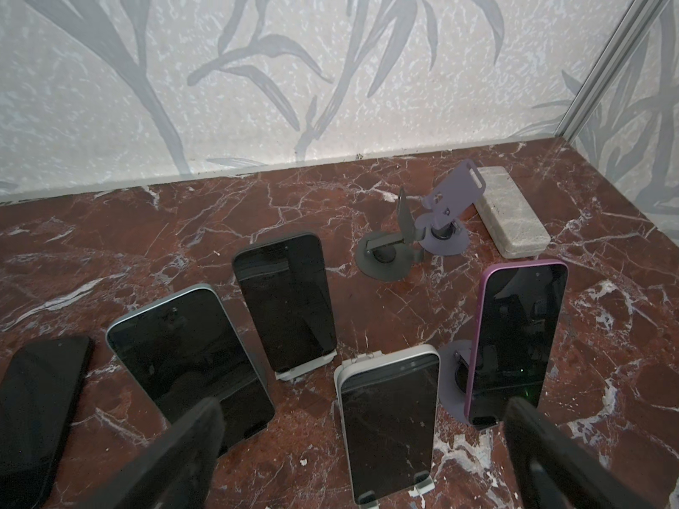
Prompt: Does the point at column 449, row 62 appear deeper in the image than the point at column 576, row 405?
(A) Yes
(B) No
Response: A

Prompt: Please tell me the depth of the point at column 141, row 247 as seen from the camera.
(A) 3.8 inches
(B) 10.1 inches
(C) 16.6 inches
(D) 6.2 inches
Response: C

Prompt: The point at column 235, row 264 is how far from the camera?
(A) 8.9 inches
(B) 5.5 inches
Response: A

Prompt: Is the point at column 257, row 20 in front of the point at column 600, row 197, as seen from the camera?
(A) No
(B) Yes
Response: B

